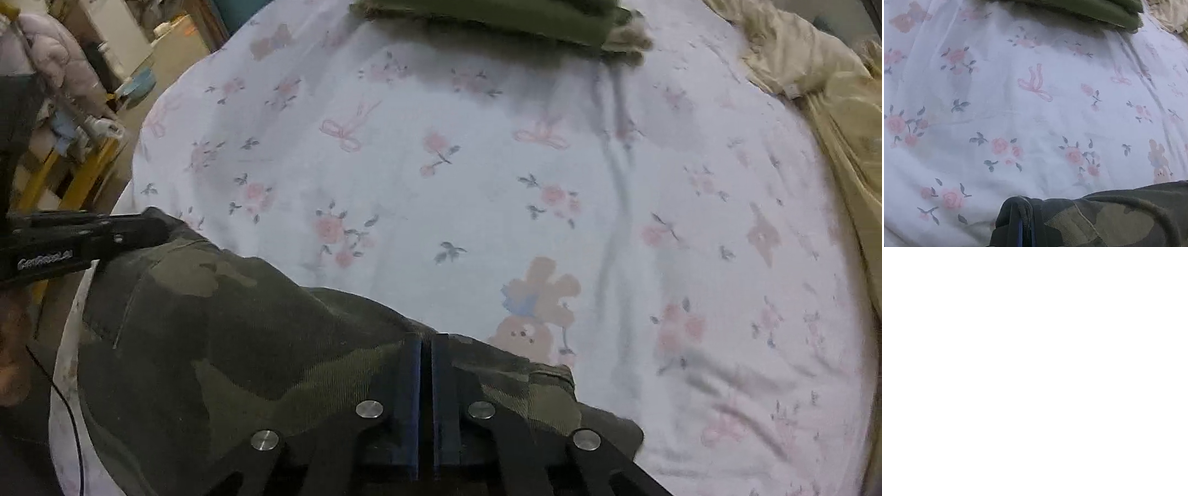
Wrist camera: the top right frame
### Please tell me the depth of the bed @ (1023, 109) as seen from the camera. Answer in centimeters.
24 cm

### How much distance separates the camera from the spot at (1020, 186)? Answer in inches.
8 in

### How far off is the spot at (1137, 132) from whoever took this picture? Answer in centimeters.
29 cm

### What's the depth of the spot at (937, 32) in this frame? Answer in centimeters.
25 cm

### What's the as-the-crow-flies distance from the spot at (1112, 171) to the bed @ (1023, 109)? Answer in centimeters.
13 cm

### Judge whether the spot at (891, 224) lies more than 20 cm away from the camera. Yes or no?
no

